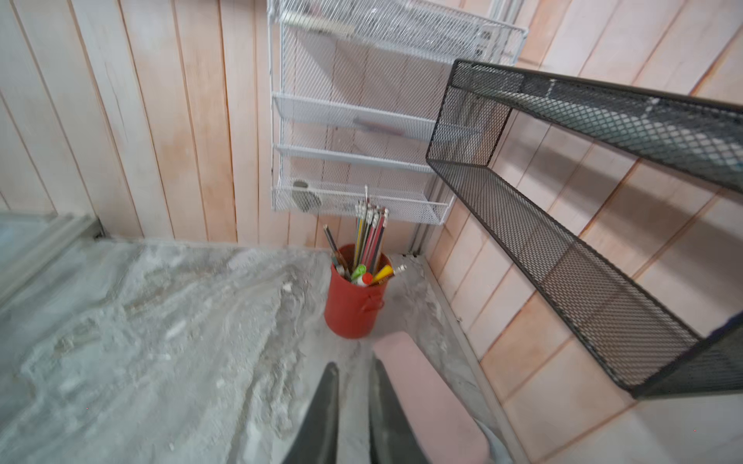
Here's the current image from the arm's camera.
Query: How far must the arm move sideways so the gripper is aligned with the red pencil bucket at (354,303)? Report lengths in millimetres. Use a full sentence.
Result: Relative to the jaws, the side-to-side position of the red pencil bucket is 6 mm left.
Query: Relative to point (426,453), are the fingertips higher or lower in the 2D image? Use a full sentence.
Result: In the 2D image, the fingertips appear higher than point (426,453).
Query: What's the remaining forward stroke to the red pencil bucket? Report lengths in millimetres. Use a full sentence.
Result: Moving straight along its axis, the tool tip reaches the level of the red pencil bucket after 235 mm.
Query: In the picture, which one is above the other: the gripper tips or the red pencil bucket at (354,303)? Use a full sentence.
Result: In the picture, the red pencil bucket at (354,303) is above the gripper tips.
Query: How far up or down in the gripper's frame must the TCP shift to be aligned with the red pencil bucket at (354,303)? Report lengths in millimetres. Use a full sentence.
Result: In the end effector's frame, the vertical correction needed to align with the red pencil bucket at (354,303) is 176 mm down.
